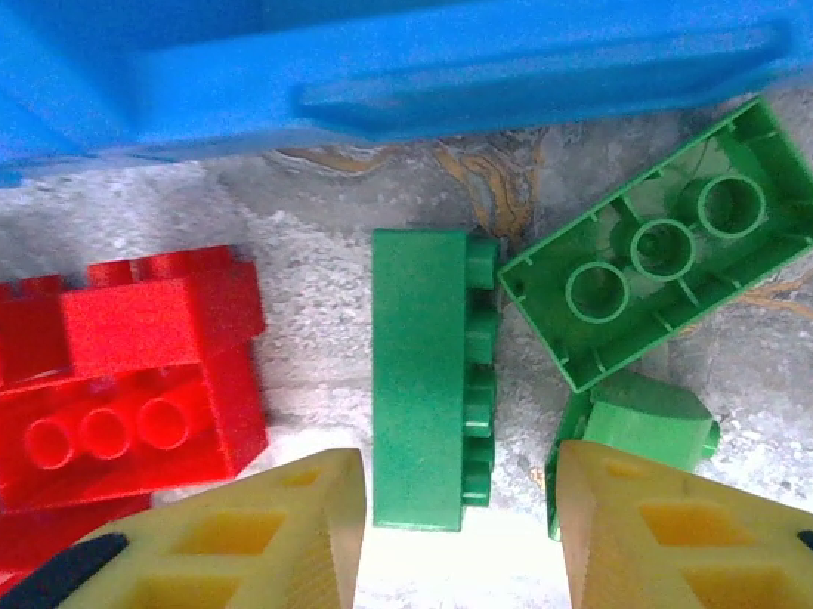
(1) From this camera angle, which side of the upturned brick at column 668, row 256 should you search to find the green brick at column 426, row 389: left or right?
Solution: left
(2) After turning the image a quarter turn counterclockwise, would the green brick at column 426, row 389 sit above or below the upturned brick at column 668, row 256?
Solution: below
